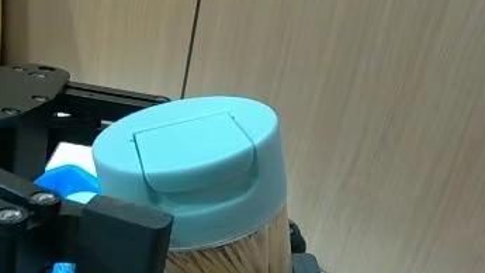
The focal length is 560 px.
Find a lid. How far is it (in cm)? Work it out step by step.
Location: (200, 161)
Opposite edges: (102, 186), (283, 160)
Span in the image = √((283 − 102)² + (186 − 160)²) = 183 px
Physical span ≈ 4.2 cm
Distance = focal length × physical span / span in the image = 560 × 4.2 / 183 = 12.9 cm
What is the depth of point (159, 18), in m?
0.71
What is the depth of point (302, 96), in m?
0.59
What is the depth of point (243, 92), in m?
0.65
